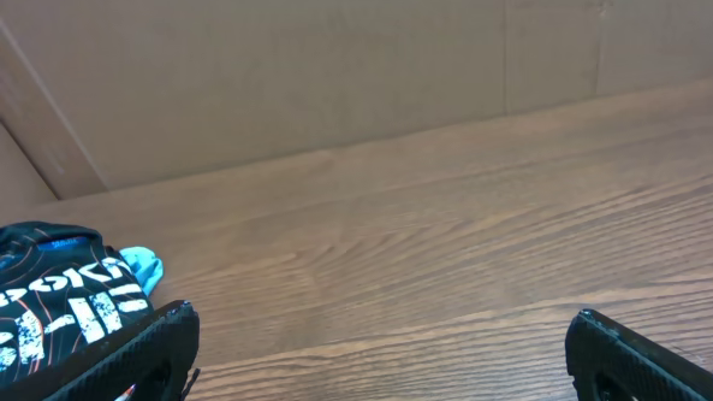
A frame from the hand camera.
left or right to line up w/ the black garment @ [73, 296]?
left
